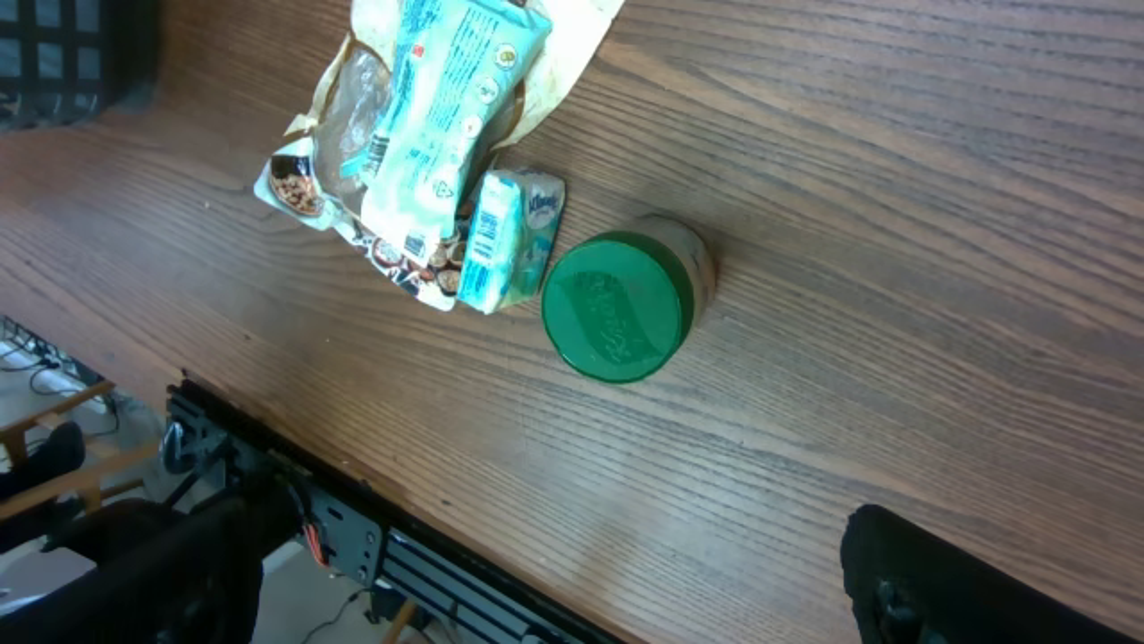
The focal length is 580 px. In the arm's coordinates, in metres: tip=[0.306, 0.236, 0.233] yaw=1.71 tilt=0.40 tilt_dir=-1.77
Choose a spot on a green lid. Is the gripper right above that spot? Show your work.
Green lid: pixel (617, 305)
Where the gripper would land: (736, 261)
Gap right in the image ≈ -0.039 m
Gap up in the image ≈ -0.007 m
Image right, in the arm's axes = (cos(yaw), sin(yaw)) = (cos(1.71), sin(1.71)) = (-0.139, 0.990)
Image up, in the arm's axes = (-sin(yaw), cos(yaw)) = (-0.990, -0.139)
Move = gap right × image right + gap up × image up = -0.039 × (-0.139, 0.990) + (-0.007) × (-0.990, -0.139) = (0.012, -0.038) m
New position = tip + move = (0.306, 0.236) + (0.012, -0.038) = (0.318, 0.198) m
Length of the move = √(0.012² + (-0.038)²) = 0.040 m
Lined up (within 0.02 m)? 0.040 ≥ 0.02, so no
